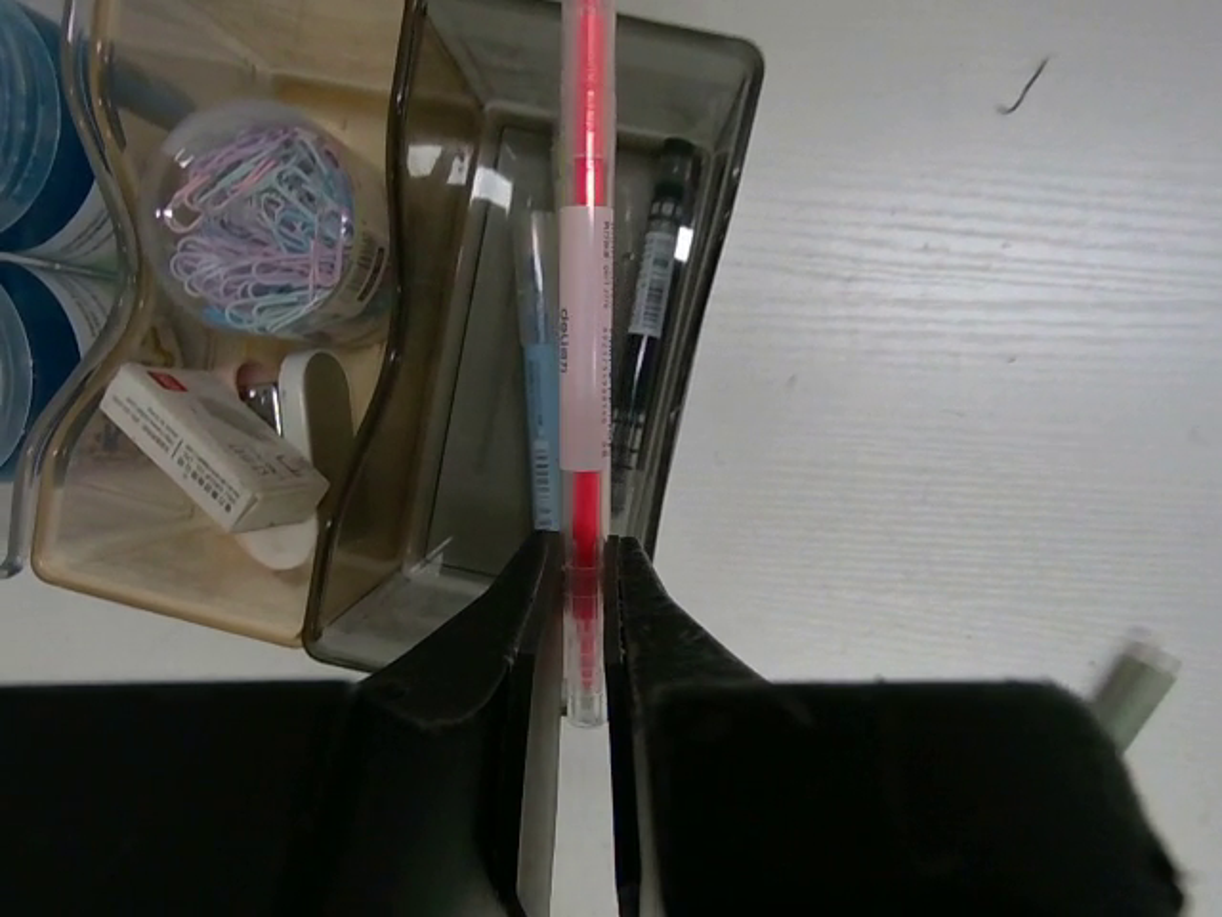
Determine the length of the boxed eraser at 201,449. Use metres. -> 0.060m
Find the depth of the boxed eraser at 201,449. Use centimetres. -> 19.0cm
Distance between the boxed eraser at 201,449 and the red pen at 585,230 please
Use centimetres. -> 12.0cm
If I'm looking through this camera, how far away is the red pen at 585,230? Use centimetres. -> 13.7cm
